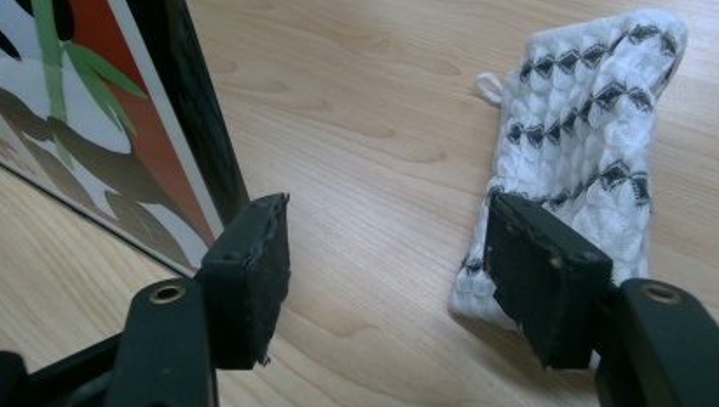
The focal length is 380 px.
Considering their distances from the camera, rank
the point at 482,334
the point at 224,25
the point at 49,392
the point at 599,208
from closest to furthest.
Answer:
the point at 49,392, the point at 599,208, the point at 482,334, the point at 224,25

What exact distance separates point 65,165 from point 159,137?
0.355 feet

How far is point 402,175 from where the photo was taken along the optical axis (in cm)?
20.5

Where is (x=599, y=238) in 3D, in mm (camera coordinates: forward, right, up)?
(115, 73, -11)

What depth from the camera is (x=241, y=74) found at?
0.874 ft

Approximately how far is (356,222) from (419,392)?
0.083 metres

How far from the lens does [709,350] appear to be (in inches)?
2.11

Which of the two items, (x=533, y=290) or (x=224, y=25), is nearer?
(x=533, y=290)

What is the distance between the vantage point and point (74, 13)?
89mm

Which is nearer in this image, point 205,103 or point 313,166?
point 205,103

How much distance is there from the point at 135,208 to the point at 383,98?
0.147 metres

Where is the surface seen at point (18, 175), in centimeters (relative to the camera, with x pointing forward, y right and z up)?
(25.9, -23.7, 1.9)

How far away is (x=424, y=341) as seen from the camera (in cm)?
16.5

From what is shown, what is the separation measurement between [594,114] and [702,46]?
12.8 cm

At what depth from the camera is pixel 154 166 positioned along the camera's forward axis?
0.124 meters

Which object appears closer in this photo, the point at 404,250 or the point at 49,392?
the point at 49,392

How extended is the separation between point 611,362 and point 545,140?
0.413 feet

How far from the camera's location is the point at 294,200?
0.211 meters

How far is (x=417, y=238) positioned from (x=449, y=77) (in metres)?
0.106

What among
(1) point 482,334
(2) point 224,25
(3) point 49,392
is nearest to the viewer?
(3) point 49,392

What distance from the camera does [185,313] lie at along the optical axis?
6.2 centimetres

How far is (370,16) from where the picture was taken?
269 millimetres

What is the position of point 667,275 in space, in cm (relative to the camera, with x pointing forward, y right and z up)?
(15.9, 13.0, -3.0)
